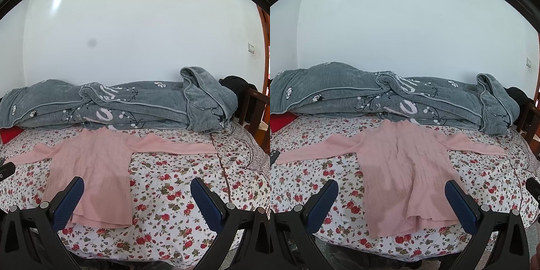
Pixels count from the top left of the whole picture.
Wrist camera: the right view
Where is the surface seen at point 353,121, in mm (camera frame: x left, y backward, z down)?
(282, -661, -78)

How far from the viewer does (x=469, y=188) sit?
347mm

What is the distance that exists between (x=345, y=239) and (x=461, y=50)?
1.215 metres

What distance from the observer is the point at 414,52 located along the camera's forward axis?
30.78 inches

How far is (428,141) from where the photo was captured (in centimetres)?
54.7

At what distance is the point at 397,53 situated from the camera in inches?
30.86

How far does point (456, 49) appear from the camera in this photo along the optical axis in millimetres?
752

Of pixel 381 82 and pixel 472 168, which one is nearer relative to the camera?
pixel 472 168

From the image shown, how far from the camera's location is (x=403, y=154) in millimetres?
454

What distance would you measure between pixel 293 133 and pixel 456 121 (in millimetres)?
932

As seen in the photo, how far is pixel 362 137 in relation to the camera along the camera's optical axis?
1.736 feet

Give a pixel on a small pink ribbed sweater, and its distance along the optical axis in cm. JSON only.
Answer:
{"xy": [402, 166], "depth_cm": 41.4}

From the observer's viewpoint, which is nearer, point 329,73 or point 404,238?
point 404,238

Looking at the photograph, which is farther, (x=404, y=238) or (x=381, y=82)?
(x=381, y=82)

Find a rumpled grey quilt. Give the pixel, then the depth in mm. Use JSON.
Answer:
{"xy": [385, 99], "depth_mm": 638}

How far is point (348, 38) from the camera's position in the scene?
692 millimetres

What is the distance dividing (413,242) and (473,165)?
13.74 inches

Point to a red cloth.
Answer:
(281, 121)

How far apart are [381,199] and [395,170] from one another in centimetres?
11.1

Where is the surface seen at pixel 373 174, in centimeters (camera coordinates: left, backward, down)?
(9.8, -37.4, 12.3)
